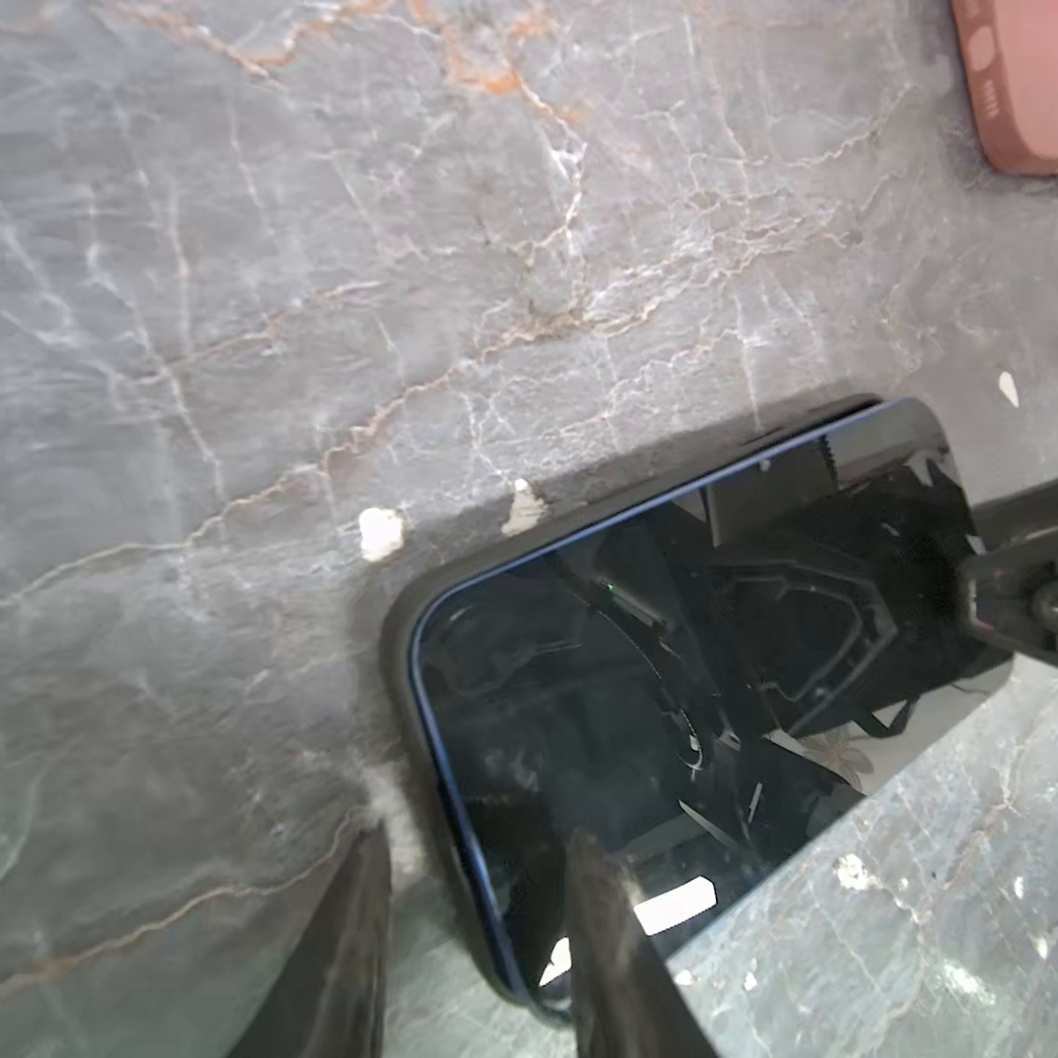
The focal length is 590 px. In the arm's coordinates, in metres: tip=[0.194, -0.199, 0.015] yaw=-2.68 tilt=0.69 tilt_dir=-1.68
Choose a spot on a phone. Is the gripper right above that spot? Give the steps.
Phone: at (665, 677)
Spot straight below the gripper: (464, 857)
Error right in the image ≈ 0.041 m
Error up in the image ≈ 0.026 m
Image right, in the arm's axes = (cos(yaw), sin(yaw)) = (cos(-2.68), sin(-2.68)) = (-0.895, -0.445)
Image up, in the arm's axes = (-sin(yaw), cos(yaw)) = (0.445, -0.895)
Move = error right * image right + error up * image up = 0.041 * (-0.895, -0.445) + 0.026 * (0.445, -0.895) = (-0.025, -0.042) m
New position = tip + move = (0.194, -0.199) + (-0.025, -0.042) = (0.169, -0.241) m
Length of the move = sqrt((-0.025)^2 + (-0.042)^2) = 0.049 m
Lined up (within 0.02 m)? 0.049 >= 0.02, so no
